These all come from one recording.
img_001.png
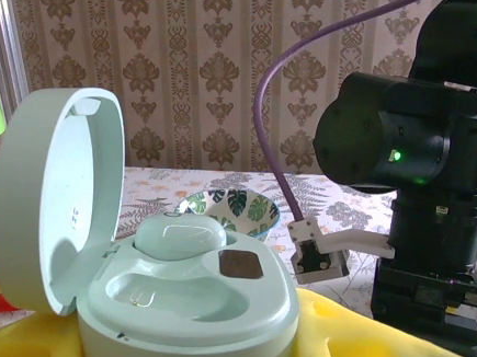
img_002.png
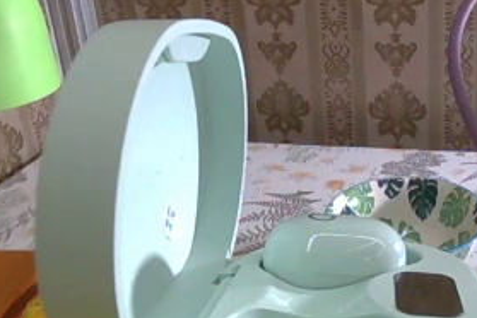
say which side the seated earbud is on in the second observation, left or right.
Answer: right
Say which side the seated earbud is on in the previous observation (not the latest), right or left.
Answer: left
